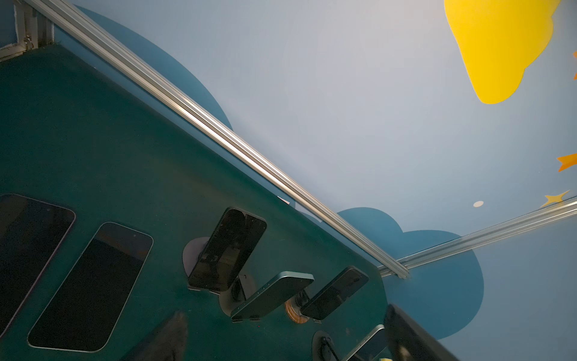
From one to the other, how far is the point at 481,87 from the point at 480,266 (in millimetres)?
567

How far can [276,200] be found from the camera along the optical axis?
599 mm

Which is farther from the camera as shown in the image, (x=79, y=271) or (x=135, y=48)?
(x=135, y=48)

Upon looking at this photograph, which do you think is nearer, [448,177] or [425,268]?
[448,177]

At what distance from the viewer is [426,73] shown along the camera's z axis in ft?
1.27

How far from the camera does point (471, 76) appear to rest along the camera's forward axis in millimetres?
384

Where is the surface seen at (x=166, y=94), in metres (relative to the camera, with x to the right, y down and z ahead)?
(-0.227, -0.188, 0.389)

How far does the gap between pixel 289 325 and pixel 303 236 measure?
0.23 m

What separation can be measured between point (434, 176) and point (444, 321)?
0.47 metres

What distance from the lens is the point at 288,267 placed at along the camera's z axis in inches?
20.04

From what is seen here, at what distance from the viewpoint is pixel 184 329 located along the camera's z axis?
0.09 meters

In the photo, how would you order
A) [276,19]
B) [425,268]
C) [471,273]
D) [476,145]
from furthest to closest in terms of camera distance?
1. [425,268]
2. [471,273]
3. [476,145]
4. [276,19]

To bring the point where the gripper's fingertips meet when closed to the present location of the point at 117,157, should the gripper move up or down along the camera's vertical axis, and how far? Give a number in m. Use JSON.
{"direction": "up", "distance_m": 0.119}

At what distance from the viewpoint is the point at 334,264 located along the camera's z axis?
0.65 metres

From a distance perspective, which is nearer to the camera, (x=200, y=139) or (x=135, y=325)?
(x=135, y=325)

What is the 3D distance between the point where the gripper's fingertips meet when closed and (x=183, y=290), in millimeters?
298

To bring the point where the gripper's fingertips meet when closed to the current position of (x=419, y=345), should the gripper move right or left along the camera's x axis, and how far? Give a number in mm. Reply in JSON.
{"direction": "right", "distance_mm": 47}

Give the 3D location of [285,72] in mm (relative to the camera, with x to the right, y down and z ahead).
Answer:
(2, -233, 398)

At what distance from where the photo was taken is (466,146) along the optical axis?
480 millimetres

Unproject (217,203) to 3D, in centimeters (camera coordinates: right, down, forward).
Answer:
(-15.0, 0.9, 45.1)

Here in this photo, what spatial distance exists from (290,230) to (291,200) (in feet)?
0.30

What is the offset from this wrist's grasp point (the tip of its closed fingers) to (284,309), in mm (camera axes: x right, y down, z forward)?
(1, 174, 348)

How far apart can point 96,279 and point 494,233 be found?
3.334 feet

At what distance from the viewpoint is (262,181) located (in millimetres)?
577

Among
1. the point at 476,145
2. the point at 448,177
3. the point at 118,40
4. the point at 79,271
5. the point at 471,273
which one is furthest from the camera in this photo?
the point at 471,273

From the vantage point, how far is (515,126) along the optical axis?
440 mm

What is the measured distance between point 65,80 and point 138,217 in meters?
0.26
